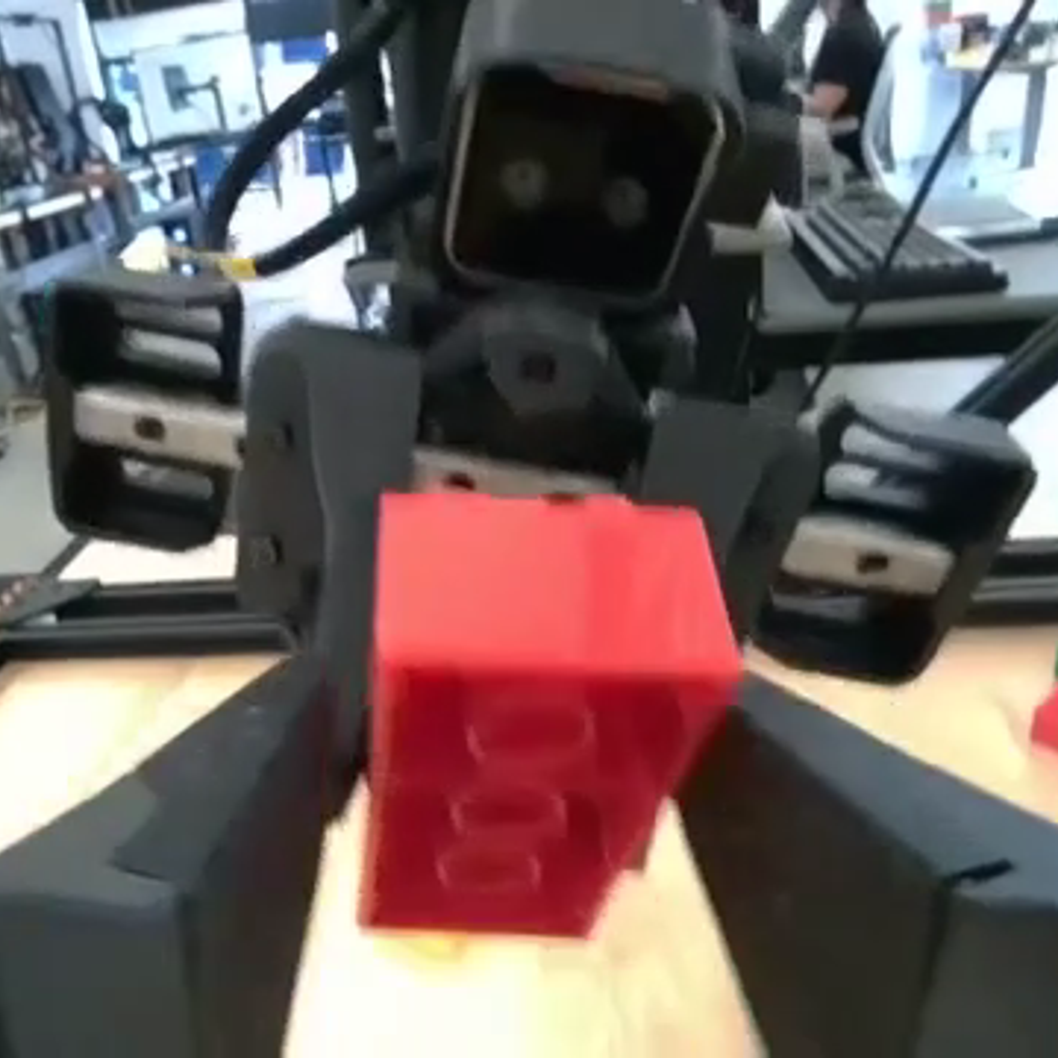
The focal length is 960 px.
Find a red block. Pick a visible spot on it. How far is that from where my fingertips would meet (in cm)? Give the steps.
Where the fingertips would meet: at (492, 703), depth ≈ 11.0 cm
Red block: at (556, 662), depth ≈ 8.6 cm
Ahead = object depth − fingertip depth = 8.6 − 11.0 = -2.4 cm
Right of the fingertips ≈ 0.4 cm
Down from the fingertips ≈ -0.8 cm
Distance = √(ahead² + right² + down²) = √((-2.4)² + 0.4² + (-0.8)²) = 2.6 cm
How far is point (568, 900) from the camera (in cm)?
12.0
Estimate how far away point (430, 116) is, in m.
0.22
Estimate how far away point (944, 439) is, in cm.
17.8
